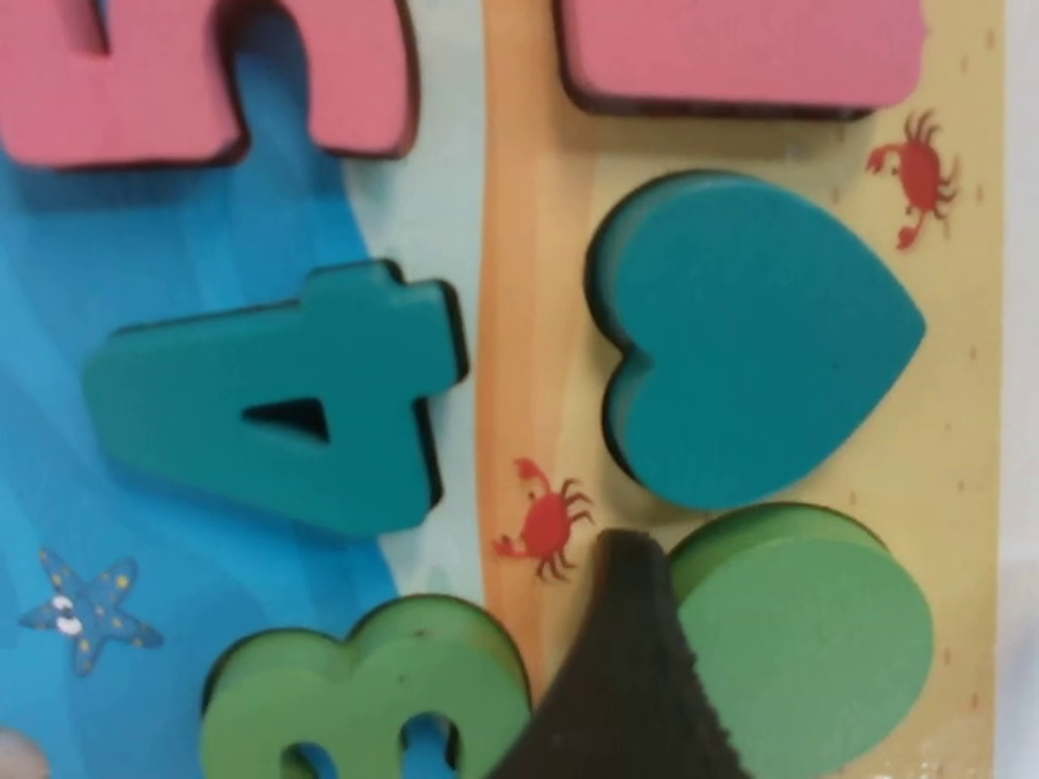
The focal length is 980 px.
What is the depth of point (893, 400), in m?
0.120
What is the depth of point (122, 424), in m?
0.106
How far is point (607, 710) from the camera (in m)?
0.073
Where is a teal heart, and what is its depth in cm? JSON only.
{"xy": [747, 341], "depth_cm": 10.9}
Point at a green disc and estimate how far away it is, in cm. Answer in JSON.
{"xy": [812, 651], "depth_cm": 12.3}
